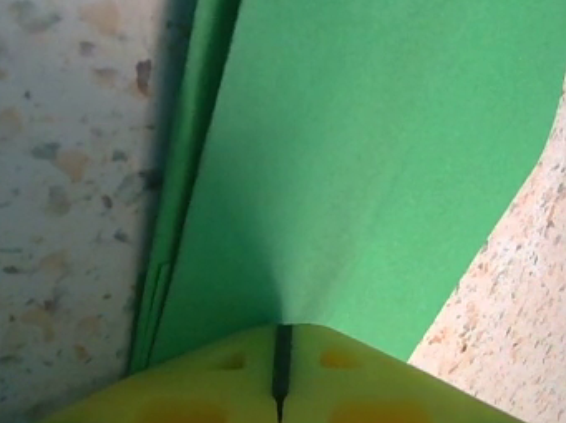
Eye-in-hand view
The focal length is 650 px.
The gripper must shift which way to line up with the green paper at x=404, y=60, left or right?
right
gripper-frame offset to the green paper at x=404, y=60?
right 1.7 cm; up 4.0 cm; forward 1.6 cm
